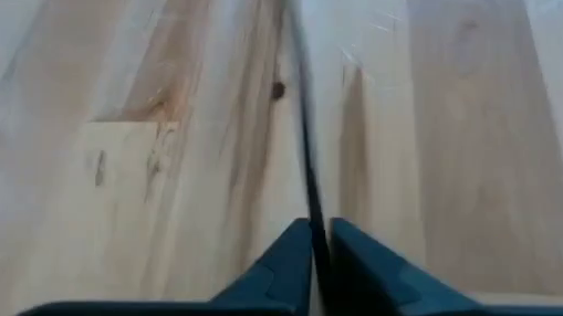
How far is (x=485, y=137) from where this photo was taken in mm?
126

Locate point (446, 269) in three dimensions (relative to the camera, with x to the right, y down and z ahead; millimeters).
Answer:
(51, 34, 108)

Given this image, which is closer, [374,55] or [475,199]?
[475,199]

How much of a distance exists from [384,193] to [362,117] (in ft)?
0.103

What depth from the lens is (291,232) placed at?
0.304ft

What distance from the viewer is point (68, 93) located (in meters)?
0.163

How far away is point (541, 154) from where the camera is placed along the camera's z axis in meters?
0.120

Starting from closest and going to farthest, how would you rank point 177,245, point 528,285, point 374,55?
point 528,285 < point 177,245 < point 374,55

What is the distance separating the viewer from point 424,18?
0.154 m

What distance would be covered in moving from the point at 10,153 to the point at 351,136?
0.469 feet

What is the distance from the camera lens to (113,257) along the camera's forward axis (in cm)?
12.4

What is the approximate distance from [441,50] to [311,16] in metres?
0.058

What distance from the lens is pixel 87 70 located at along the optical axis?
168 mm

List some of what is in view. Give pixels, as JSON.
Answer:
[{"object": "thin dark wire", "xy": [311, 177]}]

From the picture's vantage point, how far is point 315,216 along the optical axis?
0.121 metres

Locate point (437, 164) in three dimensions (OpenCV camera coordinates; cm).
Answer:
(5.4, 0.2, 12.4)

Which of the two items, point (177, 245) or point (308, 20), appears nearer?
point (177, 245)

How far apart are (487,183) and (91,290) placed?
0.139 metres
